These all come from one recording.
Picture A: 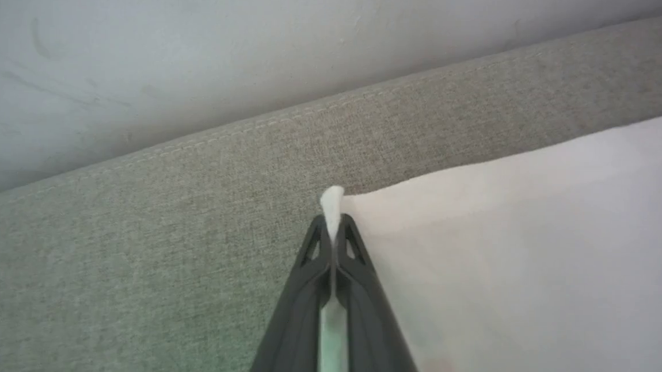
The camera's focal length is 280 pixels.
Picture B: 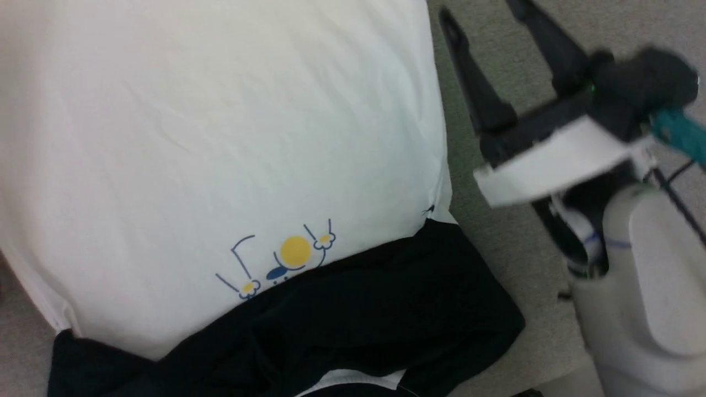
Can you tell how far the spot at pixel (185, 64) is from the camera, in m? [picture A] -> about 0.200 meters
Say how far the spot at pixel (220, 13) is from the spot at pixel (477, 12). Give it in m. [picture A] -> about 0.174 meters
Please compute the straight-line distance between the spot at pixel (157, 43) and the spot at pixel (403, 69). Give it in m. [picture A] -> about 0.185 meters
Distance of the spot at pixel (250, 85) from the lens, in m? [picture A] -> about 0.234 meters
